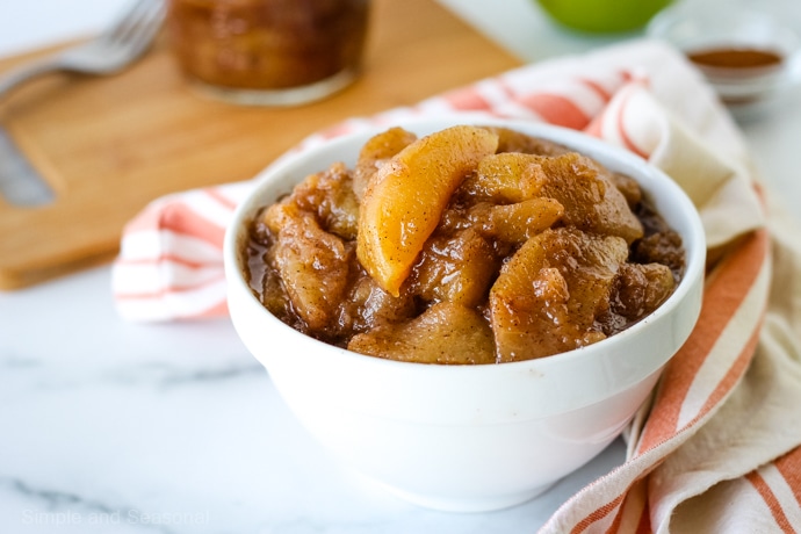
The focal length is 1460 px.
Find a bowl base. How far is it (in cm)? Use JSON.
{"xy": [469, 500], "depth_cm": 39.4}
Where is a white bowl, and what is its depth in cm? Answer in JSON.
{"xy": [466, 402], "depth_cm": 35.1}
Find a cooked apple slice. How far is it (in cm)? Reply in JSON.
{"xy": [415, 199], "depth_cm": 36.7}
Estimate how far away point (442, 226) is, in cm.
37.5
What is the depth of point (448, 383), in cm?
34.9
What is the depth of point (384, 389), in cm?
35.3
